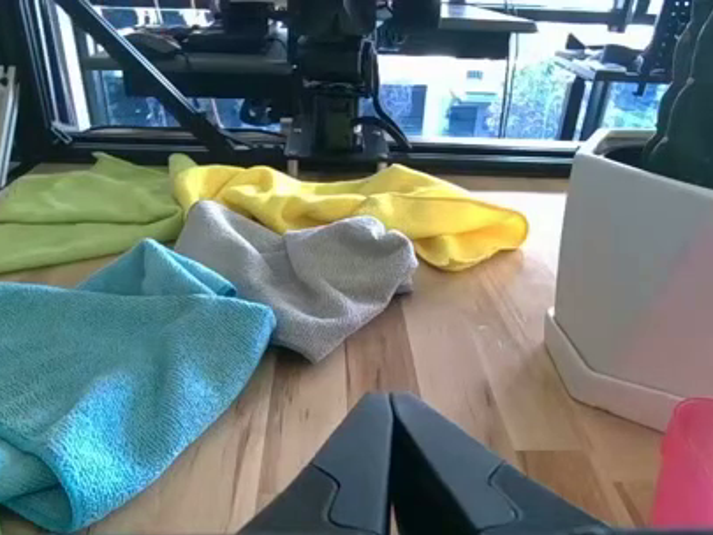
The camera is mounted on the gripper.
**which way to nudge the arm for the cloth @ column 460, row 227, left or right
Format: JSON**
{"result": "right"}

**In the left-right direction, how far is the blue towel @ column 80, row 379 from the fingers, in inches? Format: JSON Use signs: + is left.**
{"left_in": 6.1}

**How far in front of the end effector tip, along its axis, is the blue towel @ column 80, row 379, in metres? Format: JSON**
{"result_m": 0.194}

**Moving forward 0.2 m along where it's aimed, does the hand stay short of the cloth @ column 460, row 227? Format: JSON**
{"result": true}

